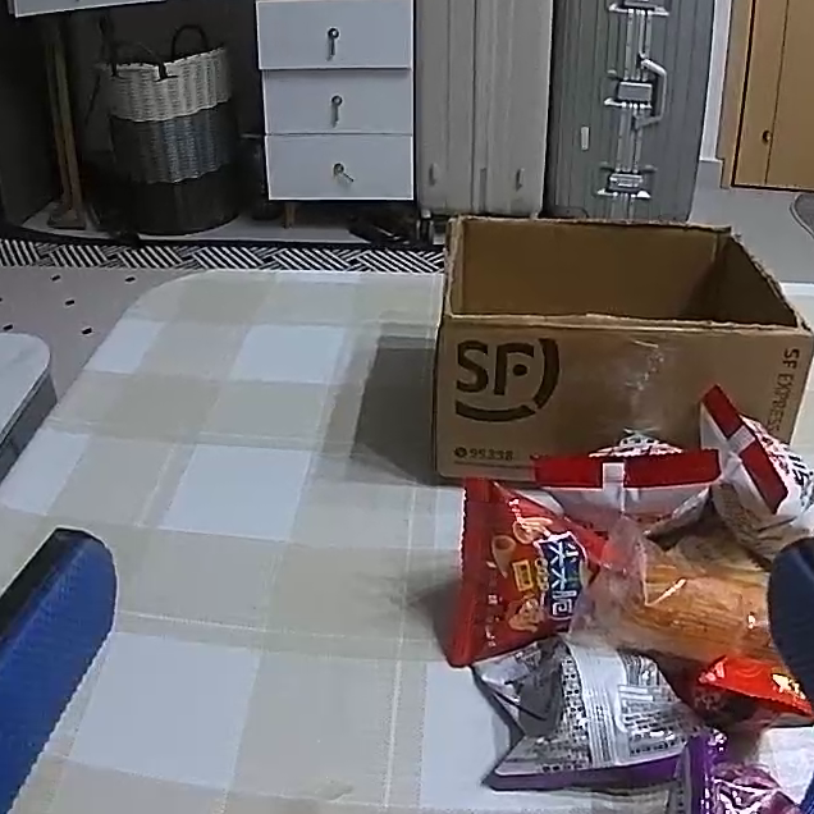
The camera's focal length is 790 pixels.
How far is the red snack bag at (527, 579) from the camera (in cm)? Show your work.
Actual size ≈ 6.3 cm
Endpoints: (461, 571), (585, 587)
Size in pixels = sqrt((585 - 461)^2 + (587 - 571)^2) = 125 px
Distance from the camera = focal length * actual size / size in pixels = 790 * 6.3 / 125 = 39.8 cm
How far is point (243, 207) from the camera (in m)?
2.434
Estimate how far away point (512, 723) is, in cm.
33.5
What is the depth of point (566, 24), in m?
1.973
